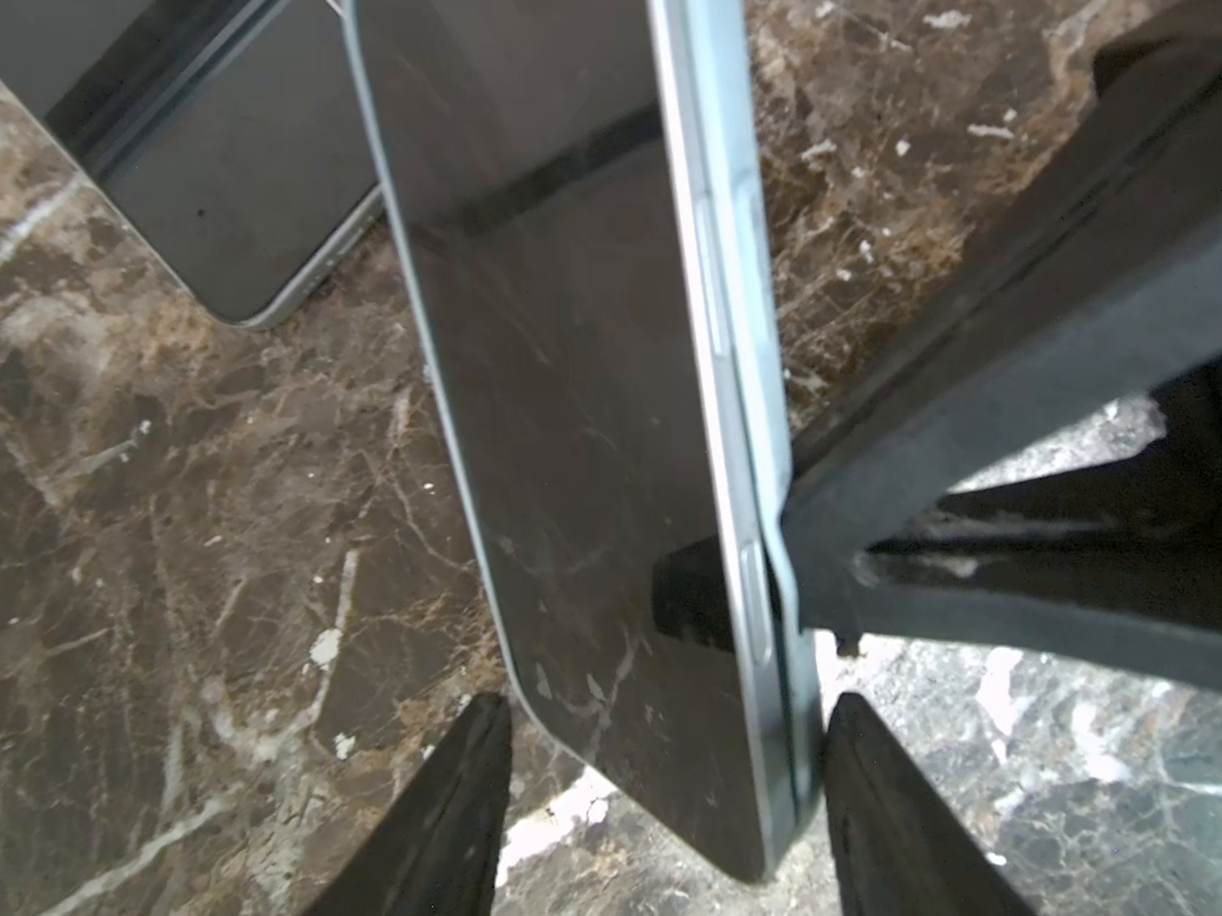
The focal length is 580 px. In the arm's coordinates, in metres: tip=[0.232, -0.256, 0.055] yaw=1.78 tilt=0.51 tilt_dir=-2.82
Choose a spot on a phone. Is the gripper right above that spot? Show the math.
Phone: pixel (126, 0)
Spot straight below the gripper: (671, 631)
Gap right in the picture ≈ -0.129 m
Gap up in the picture ≈ 0.142 m
Picture right, in the arm's axes = (cos(yaw), sin(yaw)) = (cos(1.78), sin(1.78)) = (-0.208, 0.978)
Picture up, in the arm's axes = (-sin(yaw), cos(yaw)) = (-0.978, -0.208)
Move = gap right · picture right + gap up · picture up = -0.129 · (-0.208, 0.978) + 0.142 · (-0.978, -0.208) = (-0.112, -0.156) m
New position = tip + move = (0.232, -0.256) + (-0.112, -0.156) = (0.120, -0.412) m
Length of the move = √((-0.112)² + (-0.156)²) = 0.192 m
Lined up (within 0.02 m)? 0.192 ≥ 0.02, so no
